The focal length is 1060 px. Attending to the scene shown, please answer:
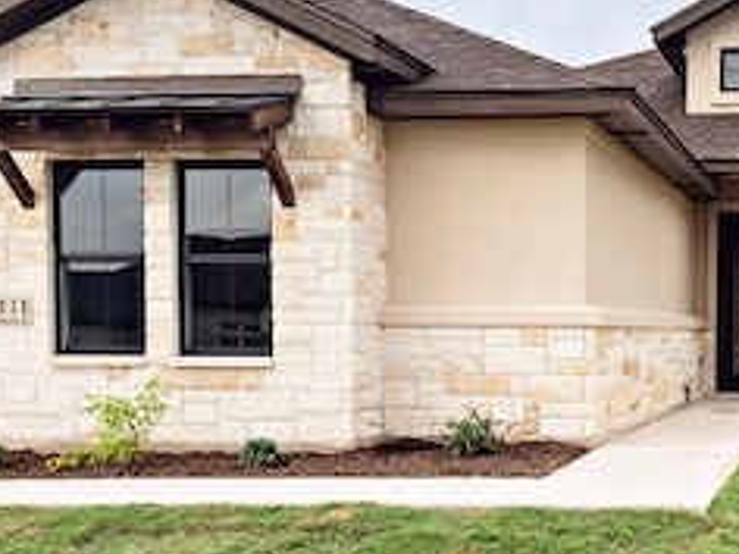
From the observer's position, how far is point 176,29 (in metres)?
10.2

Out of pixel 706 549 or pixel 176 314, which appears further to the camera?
pixel 176 314

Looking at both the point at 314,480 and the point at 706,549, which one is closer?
the point at 706,549

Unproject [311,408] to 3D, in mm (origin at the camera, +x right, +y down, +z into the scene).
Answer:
(-472, 1175, 9777)

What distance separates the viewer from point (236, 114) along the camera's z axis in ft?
30.4

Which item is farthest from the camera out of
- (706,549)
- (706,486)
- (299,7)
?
(299,7)

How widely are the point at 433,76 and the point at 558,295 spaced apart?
2.42 m

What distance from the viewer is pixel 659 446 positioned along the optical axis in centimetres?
980

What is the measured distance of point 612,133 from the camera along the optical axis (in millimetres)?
10736

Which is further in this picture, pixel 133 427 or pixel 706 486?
pixel 133 427

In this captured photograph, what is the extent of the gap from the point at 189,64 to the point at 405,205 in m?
2.31

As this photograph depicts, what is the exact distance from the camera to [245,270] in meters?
10.1

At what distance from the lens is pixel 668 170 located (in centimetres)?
1305

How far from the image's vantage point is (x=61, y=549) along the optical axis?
6.99 meters

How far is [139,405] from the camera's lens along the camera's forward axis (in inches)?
398

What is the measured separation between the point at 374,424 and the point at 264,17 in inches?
150

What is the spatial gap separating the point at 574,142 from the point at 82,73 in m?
4.54

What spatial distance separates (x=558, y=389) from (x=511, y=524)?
11.2 ft

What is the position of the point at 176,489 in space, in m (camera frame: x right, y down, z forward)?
(-1.39, 1.60, 8.43)

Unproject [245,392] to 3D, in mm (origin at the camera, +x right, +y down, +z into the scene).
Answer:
(-1056, 1045, 9987)

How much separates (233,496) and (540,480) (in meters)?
2.26

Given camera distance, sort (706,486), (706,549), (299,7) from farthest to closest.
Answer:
(299,7) → (706,486) → (706,549)

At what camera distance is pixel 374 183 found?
10.2m
